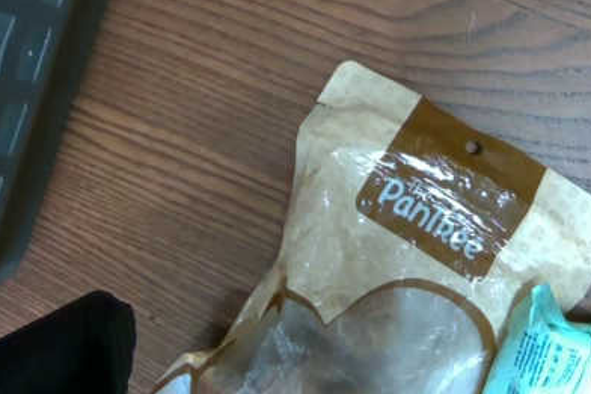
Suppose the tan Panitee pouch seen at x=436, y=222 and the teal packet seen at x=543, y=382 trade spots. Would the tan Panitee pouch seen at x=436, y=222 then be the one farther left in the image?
no
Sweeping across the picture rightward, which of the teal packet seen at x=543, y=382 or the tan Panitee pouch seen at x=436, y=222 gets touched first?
the tan Panitee pouch
